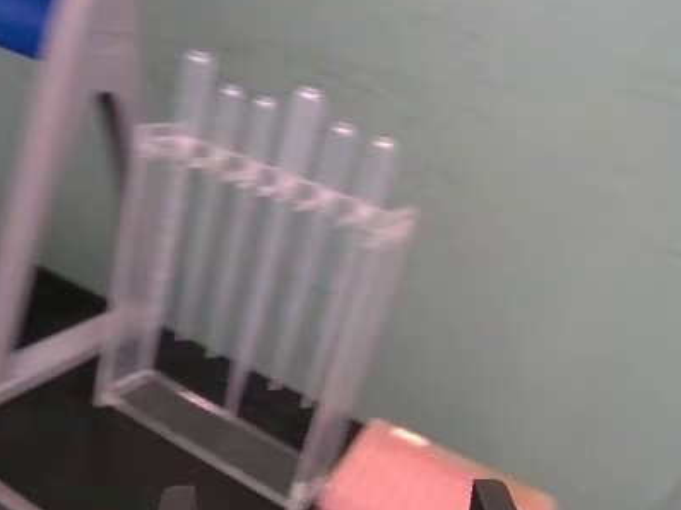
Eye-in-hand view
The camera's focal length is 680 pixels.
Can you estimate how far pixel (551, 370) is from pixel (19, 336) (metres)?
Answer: 0.537
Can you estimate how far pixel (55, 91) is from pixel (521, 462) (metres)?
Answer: 0.642
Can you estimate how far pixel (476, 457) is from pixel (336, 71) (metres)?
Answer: 0.470
